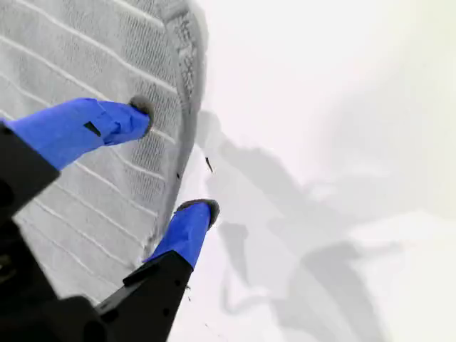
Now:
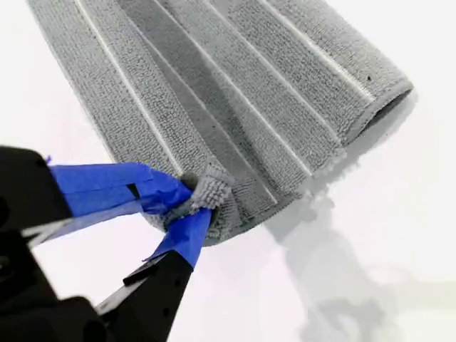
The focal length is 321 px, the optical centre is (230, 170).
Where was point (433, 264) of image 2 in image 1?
out of view
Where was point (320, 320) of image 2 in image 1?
out of view
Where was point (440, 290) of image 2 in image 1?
out of view
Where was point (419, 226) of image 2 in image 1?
out of view
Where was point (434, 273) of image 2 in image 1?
out of view
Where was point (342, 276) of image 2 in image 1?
out of view
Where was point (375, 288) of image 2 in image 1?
out of view
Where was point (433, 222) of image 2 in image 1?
out of view
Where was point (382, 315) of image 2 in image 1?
out of view
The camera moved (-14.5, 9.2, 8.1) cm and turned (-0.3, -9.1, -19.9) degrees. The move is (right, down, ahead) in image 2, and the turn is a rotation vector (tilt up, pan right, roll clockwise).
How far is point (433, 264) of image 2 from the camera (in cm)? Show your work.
Same point in image 1: out of view, so can't triangulate
Depth by eye ~ 14.9 cm
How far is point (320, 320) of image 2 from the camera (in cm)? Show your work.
Same point in image 1: out of view, so can't triangulate
Depth by eye ~ 17.7 cm
